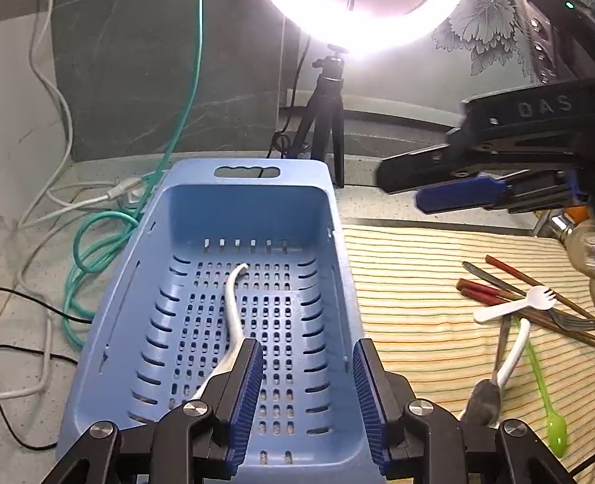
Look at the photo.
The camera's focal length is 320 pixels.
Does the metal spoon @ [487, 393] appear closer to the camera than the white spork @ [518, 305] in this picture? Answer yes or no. Yes.
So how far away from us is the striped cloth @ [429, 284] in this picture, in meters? About 0.300 meters.
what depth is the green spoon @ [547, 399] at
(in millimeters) About 194 millimeters.
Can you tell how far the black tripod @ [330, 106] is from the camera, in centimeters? About 37.3 centimeters.
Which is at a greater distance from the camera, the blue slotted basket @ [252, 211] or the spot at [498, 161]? The blue slotted basket @ [252, 211].
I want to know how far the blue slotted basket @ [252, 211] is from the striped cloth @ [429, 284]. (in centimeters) About 19.9 centimeters.
